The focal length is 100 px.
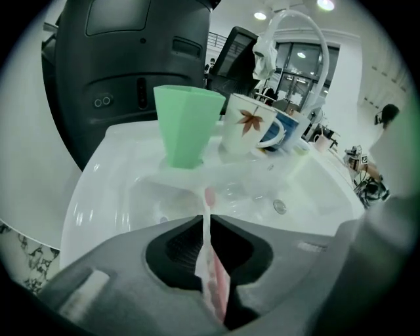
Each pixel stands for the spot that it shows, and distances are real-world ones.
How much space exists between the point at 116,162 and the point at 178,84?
1.055ft

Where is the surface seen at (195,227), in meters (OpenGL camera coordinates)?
(-0.011, -0.057, -0.084)

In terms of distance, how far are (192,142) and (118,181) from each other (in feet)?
0.32

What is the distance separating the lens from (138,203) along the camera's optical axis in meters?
0.09

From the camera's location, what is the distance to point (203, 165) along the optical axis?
146mm

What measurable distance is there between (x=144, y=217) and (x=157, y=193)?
36 millimetres

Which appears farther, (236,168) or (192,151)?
(236,168)

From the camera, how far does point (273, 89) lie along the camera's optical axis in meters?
3.73

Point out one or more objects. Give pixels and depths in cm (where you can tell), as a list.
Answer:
- green cup [186, 124]: 8.3 cm
- white sink [98, 191]
- blue mug [287, 130]: 17.0 cm
- white mug [246, 124]: 12.5 cm
- toothbrush [213, 279]

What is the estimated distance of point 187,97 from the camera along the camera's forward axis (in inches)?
2.53

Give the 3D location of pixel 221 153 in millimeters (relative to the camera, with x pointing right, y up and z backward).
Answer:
(25, 23, -172)

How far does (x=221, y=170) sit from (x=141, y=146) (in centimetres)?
13.5

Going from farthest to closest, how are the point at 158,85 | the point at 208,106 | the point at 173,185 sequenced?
the point at 158,85 → the point at 173,185 → the point at 208,106

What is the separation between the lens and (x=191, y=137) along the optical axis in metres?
0.10

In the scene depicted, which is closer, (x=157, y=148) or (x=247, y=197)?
(x=157, y=148)

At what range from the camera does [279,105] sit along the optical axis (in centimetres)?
171.8

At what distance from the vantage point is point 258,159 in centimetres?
19.3

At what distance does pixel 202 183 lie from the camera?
15.5cm
